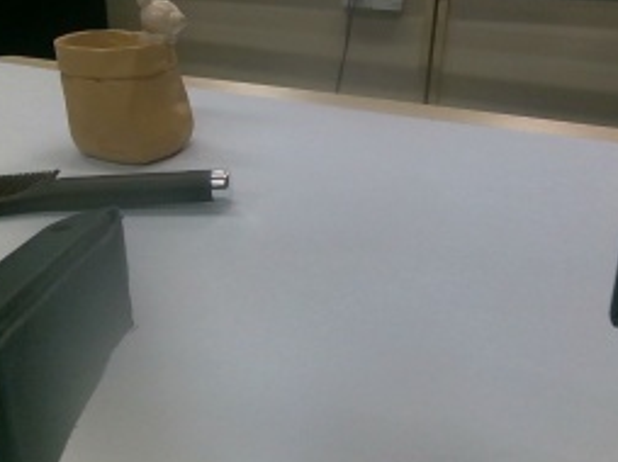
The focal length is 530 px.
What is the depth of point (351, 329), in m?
0.22
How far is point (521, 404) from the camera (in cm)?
18.5
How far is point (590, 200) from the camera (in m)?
0.32
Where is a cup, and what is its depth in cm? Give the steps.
Pixel: (127, 108)
Edges: (67, 105), (180, 85)
Span in the image = sqrt((180 - 67)**2 + (105 - 85)**2) = 115 px
Real span ~ 7.4 cm
Depth = focal length * real span / span in the image = 530 * 7.4 / 115 = 34.1 cm
